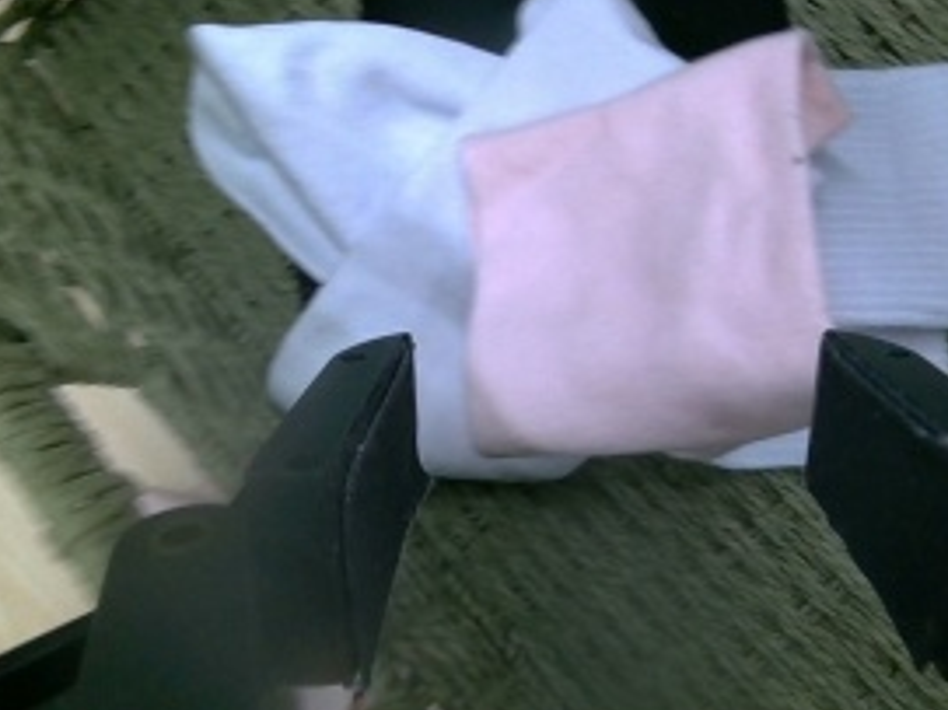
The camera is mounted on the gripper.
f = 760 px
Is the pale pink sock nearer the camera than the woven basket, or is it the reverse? Comparing the pale pink sock and the woven basket, the smaller distance from the camera belongs to the pale pink sock.
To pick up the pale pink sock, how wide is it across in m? The breadth of the pale pink sock is about 0.076 meters.
